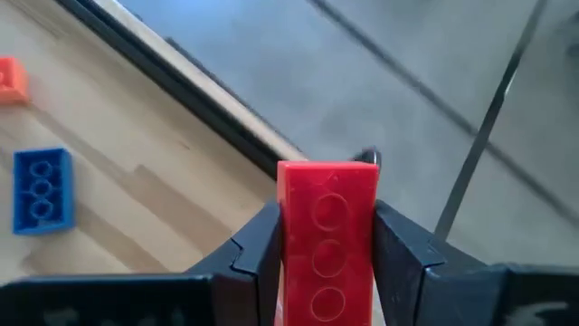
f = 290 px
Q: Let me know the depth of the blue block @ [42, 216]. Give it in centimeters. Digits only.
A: 21.7
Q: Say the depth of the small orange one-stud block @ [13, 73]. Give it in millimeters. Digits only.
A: 242
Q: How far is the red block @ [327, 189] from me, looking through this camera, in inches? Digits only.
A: 3.6
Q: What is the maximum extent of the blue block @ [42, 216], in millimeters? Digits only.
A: 66
